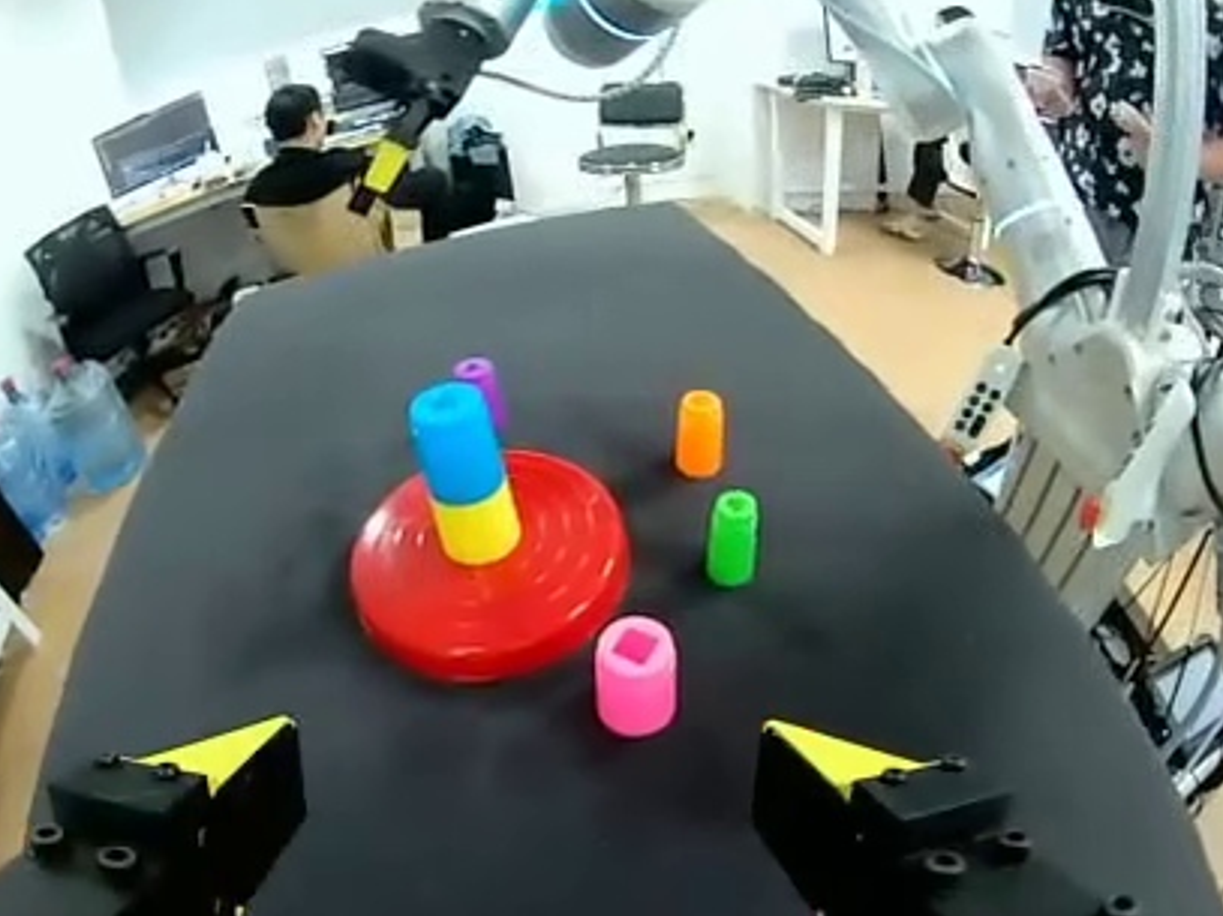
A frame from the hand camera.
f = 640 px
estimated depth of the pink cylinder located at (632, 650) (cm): 28.7
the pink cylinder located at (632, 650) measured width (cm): 3.5
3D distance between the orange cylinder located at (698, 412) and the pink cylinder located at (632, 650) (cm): 18.0
